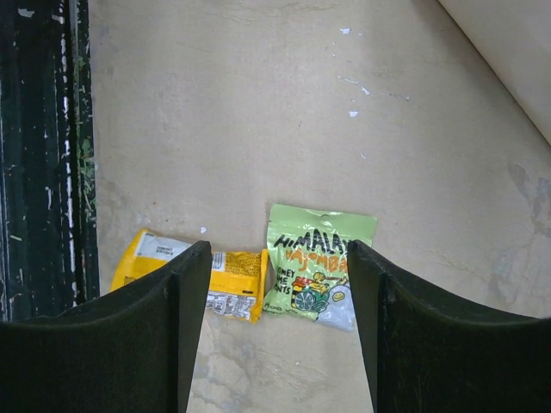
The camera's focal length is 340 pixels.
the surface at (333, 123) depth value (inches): 11.5
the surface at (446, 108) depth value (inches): 11.3
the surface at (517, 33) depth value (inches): 9.0
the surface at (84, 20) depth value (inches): 11.7
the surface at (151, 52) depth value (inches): 11.6
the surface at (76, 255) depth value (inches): 11.9
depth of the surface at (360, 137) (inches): 11.5
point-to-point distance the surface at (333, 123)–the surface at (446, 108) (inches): 3.8
